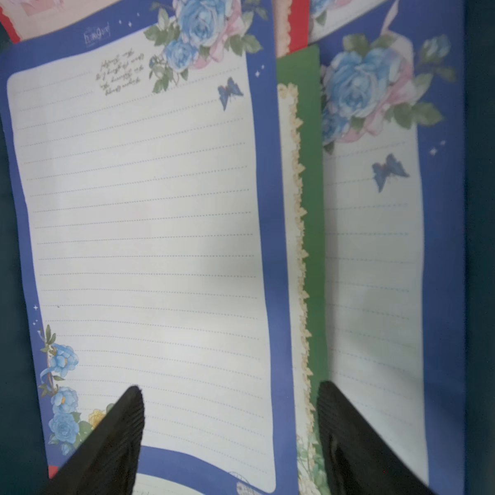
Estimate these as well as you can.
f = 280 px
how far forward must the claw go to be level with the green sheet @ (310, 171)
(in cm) 4.8 cm
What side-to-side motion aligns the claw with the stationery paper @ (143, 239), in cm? 4.6 cm left
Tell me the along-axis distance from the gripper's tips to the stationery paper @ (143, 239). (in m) 0.071 m
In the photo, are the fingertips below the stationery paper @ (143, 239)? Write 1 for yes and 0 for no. 1
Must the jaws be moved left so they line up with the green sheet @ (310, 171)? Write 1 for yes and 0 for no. 0
